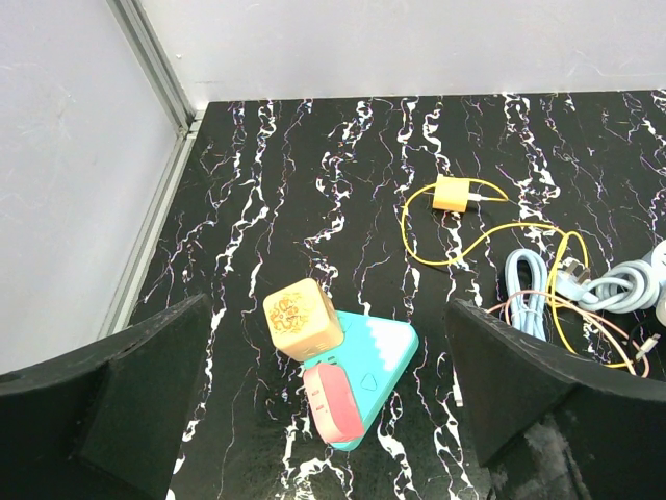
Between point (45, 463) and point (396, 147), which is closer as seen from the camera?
point (45, 463)

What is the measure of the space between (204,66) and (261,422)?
0.55m

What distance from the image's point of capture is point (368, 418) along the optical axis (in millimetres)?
377

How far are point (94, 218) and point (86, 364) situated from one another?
1.693ft

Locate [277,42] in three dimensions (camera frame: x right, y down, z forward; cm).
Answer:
(-8.6, -31.7, 60.4)

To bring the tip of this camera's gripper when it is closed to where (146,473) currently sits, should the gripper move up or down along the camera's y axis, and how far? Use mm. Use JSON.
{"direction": "down", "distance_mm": 34}

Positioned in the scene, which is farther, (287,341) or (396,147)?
(396,147)

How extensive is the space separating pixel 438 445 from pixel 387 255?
219 millimetres

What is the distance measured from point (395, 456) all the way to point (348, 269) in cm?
21.4

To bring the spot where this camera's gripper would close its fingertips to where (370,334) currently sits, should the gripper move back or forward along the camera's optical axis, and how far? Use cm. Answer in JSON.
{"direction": "forward", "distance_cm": 25.8}

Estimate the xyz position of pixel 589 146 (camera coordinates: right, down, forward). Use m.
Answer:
(0.362, -0.152, 0.570)

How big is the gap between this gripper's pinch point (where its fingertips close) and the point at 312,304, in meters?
0.23

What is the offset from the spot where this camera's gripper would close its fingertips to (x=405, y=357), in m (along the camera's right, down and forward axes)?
(0.070, 0.081, 0.243)

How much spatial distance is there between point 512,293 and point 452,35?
382mm

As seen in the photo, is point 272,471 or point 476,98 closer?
point 272,471

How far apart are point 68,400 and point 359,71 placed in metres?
0.66

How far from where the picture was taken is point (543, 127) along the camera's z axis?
0.60m

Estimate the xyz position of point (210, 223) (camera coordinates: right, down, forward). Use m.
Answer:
(-0.171, -0.042, 0.561)

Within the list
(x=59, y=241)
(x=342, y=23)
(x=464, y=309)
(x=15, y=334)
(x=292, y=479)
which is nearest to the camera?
(x=464, y=309)

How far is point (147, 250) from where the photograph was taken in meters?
0.55

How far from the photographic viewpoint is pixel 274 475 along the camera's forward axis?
1.270ft

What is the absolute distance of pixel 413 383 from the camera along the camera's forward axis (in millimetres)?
420

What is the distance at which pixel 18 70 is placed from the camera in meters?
0.41

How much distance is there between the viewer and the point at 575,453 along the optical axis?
0.07 metres

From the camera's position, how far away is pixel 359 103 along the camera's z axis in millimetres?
666

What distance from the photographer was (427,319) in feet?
1.50

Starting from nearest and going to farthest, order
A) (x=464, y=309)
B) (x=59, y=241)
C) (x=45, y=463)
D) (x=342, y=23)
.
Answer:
(x=45, y=463) < (x=464, y=309) < (x=59, y=241) < (x=342, y=23)
